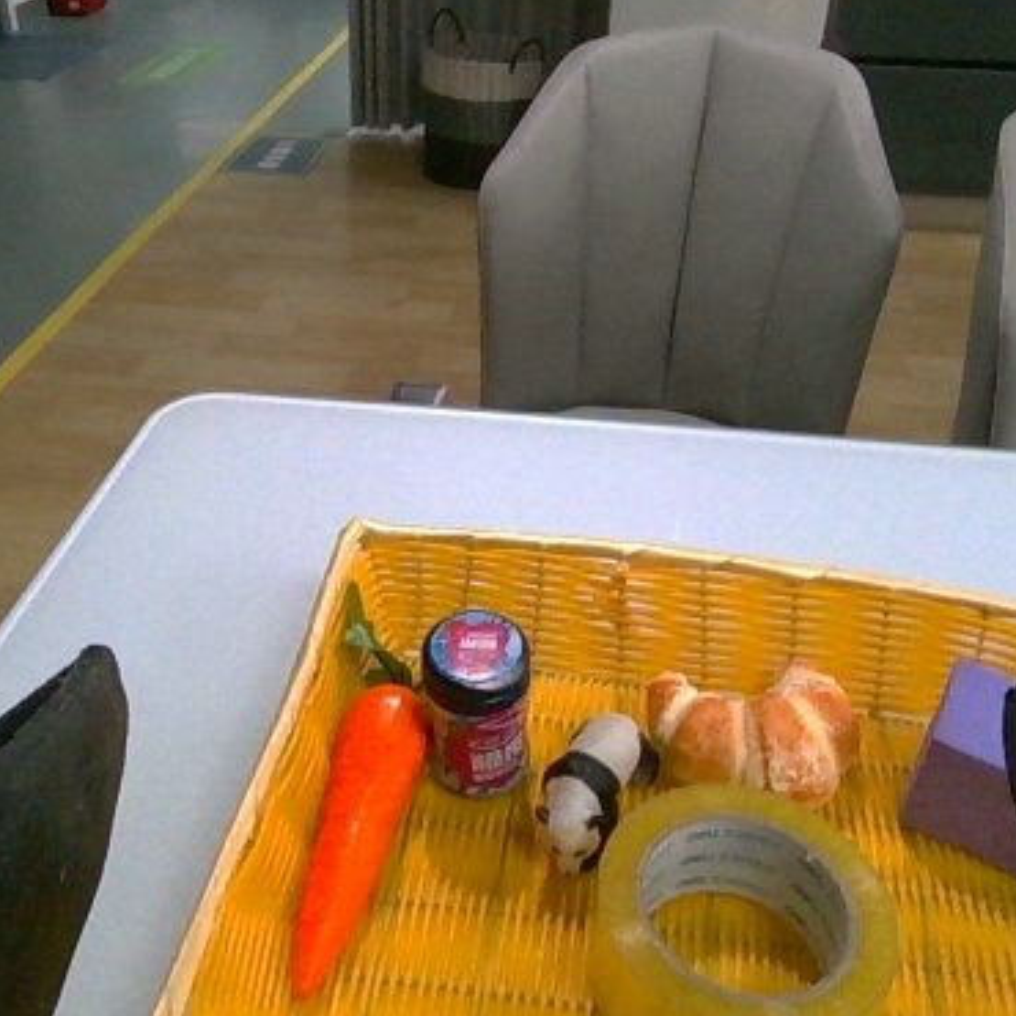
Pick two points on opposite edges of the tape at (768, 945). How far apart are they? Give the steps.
Physical span ≈ 10.8 cm
Edges: (591, 945), (896, 945)
Apparent span = 896 - 591 = 305 px
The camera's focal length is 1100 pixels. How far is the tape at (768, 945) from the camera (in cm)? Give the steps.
Distance = focal length · physical span / apparent span = 1100 · 10.8 / 305 = 39.0 cm
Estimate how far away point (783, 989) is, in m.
0.428
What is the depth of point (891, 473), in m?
0.790
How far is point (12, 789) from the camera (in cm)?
8.0
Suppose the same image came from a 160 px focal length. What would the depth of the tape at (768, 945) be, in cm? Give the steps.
Distance = focal length · physical span / apparent span = 160 · 10.8 / 305 = 5.7 cm
